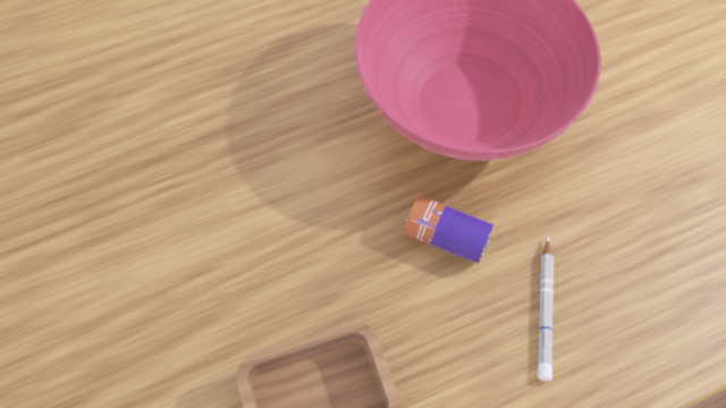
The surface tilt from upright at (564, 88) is 37°.
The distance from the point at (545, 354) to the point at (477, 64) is 21.2 cm.
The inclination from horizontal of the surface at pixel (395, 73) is 45°.
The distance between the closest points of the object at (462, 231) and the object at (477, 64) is 2.9 cm.
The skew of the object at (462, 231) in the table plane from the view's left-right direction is 24°.
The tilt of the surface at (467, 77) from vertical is 90°.
